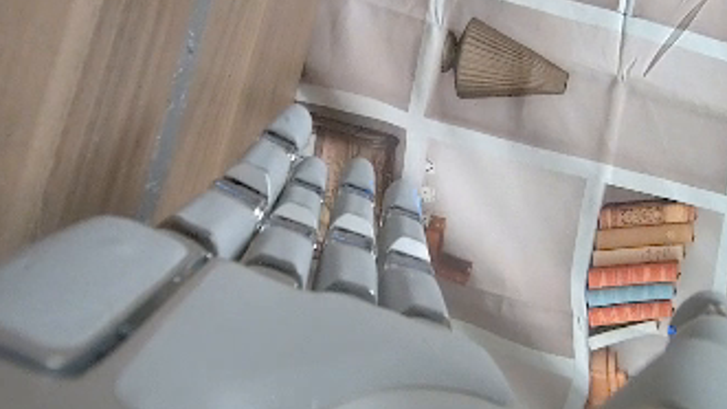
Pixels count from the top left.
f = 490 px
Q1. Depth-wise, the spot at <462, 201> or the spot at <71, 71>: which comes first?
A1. The spot at <71, 71>.

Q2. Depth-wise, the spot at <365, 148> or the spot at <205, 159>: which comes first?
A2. The spot at <205, 159>.

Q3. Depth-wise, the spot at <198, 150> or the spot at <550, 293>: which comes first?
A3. The spot at <198, 150>.

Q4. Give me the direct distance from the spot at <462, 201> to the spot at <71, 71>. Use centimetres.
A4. 39.2 centimetres.

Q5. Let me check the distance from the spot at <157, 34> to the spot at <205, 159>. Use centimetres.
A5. 9.9 centimetres.

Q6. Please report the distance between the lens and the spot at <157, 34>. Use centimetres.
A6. 20.2 centimetres.

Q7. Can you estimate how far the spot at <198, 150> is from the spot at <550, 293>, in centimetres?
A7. 37.8 centimetres.

